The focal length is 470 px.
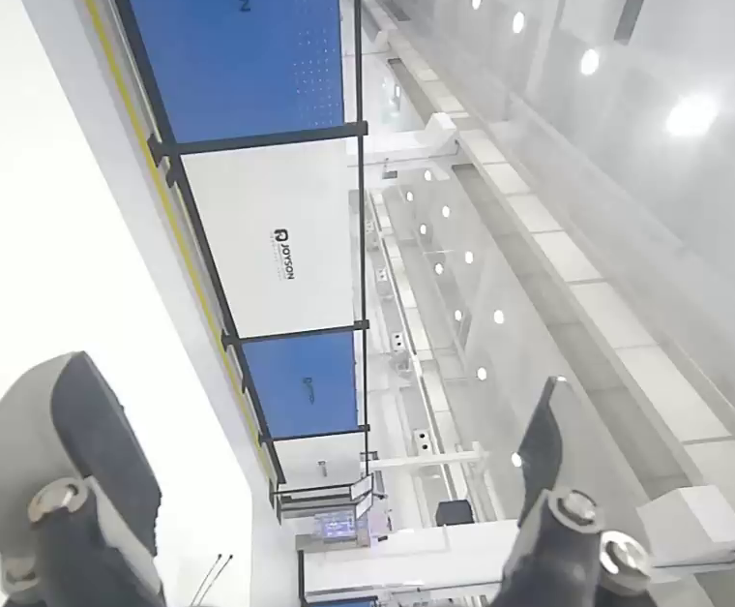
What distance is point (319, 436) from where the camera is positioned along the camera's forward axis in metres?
3.52

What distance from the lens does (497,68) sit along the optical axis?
6.17m

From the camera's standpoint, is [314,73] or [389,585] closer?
[314,73]

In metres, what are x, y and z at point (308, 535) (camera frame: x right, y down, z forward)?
(-0.646, 2.519, 4.357)

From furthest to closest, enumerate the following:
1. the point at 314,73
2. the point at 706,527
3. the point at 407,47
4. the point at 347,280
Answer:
the point at 407,47 > the point at 706,527 > the point at 347,280 > the point at 314,73

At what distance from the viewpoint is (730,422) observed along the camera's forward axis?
3.64 metres

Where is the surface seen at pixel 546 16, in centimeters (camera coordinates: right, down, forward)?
(186.8, -300.3, 521.5)

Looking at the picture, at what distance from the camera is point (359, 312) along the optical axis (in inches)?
109.39

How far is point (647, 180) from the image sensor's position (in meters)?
4.25

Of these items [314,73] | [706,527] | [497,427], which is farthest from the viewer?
[497,427]

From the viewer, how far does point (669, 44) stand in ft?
12.86

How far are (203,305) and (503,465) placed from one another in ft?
15.53

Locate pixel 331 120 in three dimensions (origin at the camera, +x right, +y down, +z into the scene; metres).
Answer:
(-0.185, -0.864, 2.194)

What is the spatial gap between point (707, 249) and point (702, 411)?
1325mm

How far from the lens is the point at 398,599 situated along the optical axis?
14.769 feet

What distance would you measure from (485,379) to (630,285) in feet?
8.00

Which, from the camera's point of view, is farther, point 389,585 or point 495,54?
point 495,54

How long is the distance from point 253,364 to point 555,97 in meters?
4.49

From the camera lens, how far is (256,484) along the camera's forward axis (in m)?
3.27

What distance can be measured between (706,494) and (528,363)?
2474 millimetres

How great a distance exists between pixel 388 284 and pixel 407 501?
3.58 metres

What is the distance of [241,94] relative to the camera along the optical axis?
2.10 metres
